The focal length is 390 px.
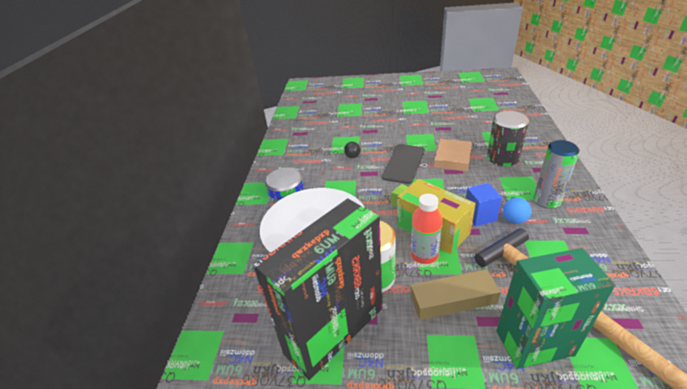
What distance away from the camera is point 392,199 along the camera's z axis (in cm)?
83.5

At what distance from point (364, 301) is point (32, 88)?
21.10 inches

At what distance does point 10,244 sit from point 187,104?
0.524m

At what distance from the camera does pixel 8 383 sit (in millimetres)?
479

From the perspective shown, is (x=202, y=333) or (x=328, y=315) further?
(x=202, y=333)

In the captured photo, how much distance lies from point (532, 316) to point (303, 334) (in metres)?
0.285

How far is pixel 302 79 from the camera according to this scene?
140.7cm

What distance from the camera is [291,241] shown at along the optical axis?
19.40 inches

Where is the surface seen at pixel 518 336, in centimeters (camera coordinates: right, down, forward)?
(23.6, 19.2, 53.1)

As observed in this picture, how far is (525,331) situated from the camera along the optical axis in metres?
0.509

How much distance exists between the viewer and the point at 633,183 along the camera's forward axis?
7.129ft

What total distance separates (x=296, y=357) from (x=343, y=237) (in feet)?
0.628

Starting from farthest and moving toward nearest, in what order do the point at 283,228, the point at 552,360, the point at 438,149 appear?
the point at 438,149 → the point at 283,228 → the point at 552,360

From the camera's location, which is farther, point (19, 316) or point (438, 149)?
point (438, 149)

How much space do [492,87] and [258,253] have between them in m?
0.914

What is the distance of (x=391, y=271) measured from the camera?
653 millimetres

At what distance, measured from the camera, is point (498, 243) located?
2.304ft

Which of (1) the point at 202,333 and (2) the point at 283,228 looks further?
(2) the point at 283,228

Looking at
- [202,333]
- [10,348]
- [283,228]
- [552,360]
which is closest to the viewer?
[10,348]

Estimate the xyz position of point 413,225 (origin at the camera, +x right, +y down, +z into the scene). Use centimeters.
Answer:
(12.0, 5.4, 67.7)

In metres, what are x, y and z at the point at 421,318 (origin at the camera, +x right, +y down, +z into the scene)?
(0.124, 0.197, 0.625)

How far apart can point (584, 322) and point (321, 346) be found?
0.345m

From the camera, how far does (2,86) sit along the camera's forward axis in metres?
0.477
